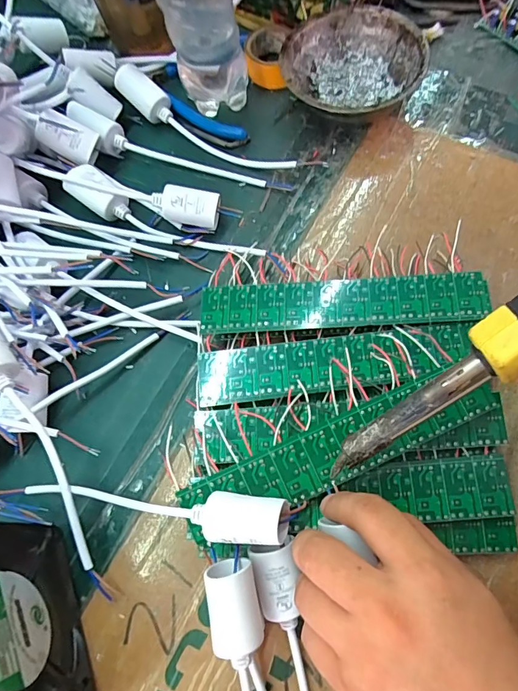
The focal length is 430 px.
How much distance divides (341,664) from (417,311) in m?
0.218

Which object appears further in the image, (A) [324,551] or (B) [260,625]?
(B) [260,625]

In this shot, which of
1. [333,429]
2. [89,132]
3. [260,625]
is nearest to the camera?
[260,625]

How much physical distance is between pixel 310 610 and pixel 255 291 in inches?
8.38

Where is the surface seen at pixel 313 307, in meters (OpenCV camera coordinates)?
(0.041, -0.025, 0.313)

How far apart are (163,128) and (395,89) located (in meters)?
0.221

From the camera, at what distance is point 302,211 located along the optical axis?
391mm

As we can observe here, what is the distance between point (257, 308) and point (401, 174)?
0.191 m

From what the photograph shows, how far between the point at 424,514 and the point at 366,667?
107 millimetres

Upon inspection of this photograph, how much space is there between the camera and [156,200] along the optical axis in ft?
1.267

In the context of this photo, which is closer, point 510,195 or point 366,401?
point 366,401

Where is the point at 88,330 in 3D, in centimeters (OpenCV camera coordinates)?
(-13.1, -0.9, 36.6)

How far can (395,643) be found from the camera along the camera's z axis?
16.1 cm

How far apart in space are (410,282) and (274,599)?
9.00 inches

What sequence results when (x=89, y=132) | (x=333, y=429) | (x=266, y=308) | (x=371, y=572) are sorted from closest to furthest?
(x=371, y=572) → (x=333, y=429) → (x=266, y=308) → (x=89, y=132)

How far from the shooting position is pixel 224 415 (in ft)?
0.969

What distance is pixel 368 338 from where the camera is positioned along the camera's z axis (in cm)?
30.0

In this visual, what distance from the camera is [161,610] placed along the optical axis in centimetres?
28.0

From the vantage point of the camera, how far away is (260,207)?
40.0 cm

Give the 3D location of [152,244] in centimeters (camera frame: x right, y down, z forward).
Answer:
(-8.6, -8.2, 38.9)

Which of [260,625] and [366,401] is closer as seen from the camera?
[260,625]

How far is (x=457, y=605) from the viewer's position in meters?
0.166

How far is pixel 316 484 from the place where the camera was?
0.257 m
